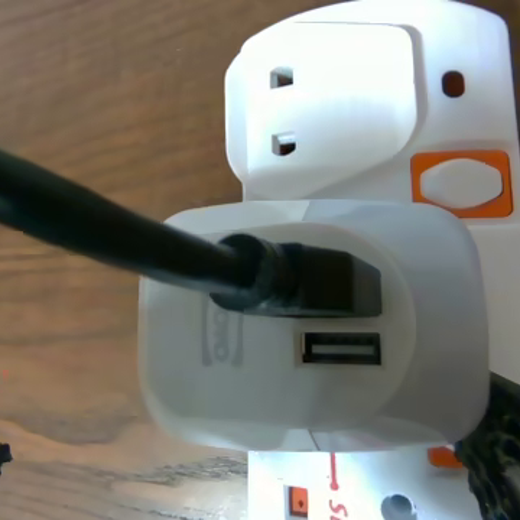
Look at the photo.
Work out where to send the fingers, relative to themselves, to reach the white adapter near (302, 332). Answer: right 1.8 cm; up 2.3 cm; forward 0.1 cm
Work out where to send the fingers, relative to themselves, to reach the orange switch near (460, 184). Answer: right 5.9 cm; up 4.2 cm; forward 3.3 cm
